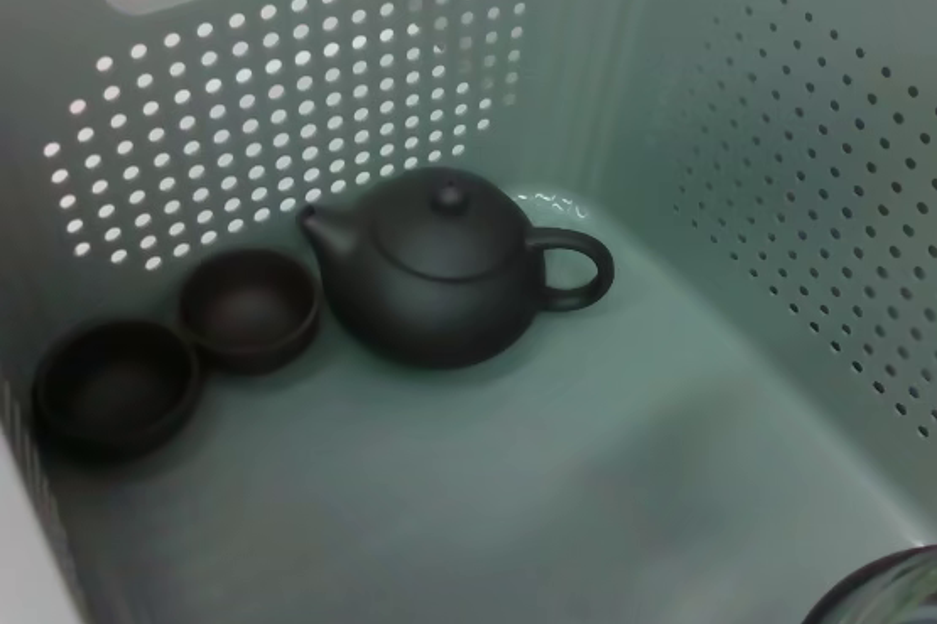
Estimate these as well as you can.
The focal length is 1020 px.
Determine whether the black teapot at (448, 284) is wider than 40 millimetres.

Yes.

